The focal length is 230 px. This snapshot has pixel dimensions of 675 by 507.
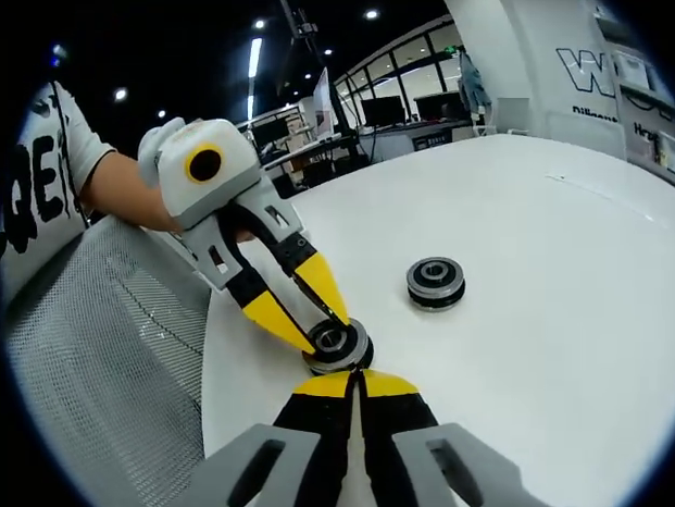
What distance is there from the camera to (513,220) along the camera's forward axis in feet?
0.662

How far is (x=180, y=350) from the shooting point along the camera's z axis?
0.583ft

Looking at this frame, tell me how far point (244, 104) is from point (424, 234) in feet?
16.588

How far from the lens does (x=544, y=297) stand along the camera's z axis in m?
0.113

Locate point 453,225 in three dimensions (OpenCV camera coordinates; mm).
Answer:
(128, -32, 232)

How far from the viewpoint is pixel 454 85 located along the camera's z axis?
239.8 cm

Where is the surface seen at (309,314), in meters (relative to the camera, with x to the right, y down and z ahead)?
(-0.024, 0.050, 0.185)

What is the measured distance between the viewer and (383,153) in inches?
86.03

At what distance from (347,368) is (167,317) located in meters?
0.210

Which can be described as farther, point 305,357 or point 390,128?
point 390,128

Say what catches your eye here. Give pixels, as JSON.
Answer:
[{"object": "rubber ring", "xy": [365, 348]}]

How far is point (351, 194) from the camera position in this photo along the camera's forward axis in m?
0.446

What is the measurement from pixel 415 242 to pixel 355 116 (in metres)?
4.302

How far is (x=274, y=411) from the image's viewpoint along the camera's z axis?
0.376ft

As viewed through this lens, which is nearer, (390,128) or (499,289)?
(499,289)

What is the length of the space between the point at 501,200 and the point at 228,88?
451.2 centimetres

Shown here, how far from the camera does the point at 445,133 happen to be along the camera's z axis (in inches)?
71.76

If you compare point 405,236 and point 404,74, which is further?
point 404,74
